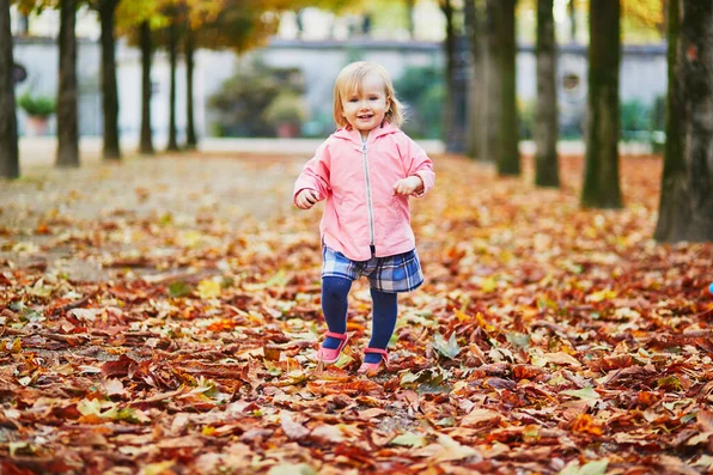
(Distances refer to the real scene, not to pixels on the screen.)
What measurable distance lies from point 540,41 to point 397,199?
39.2 feet

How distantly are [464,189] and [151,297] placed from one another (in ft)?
35.0

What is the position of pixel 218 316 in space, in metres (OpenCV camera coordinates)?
(-0.87, 0.50, 5.83)

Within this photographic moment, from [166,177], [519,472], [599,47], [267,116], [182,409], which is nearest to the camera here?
[519,472]

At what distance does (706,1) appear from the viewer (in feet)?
28.0

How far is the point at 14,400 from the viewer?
364 cm

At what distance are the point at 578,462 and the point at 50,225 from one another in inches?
299

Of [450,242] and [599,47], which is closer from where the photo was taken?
[450,242]

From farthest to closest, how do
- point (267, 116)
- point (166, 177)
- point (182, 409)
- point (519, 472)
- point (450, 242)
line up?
point (267, 116) → point (166, 177) → point (450, 242) → point (182, 409) → point (519, 472)

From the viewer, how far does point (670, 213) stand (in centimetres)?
908

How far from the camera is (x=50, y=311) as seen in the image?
215 inches

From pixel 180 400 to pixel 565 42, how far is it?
151ft

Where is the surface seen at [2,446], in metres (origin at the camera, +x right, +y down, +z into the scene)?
(-1.17, 0.70, 3.08)

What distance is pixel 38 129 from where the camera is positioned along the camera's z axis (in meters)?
42.9

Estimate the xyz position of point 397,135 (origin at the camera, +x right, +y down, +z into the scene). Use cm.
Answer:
(20, -49, 445)

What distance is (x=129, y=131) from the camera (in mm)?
48840

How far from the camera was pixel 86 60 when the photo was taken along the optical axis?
46.5 m

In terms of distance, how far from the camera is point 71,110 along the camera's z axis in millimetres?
18514

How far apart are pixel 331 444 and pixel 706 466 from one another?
132 centimetres

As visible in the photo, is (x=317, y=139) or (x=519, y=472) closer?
(x=519, y=472)

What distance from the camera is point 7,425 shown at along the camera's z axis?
10.8 ft

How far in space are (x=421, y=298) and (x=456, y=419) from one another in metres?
2.82

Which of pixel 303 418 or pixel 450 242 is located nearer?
pixel 303 418
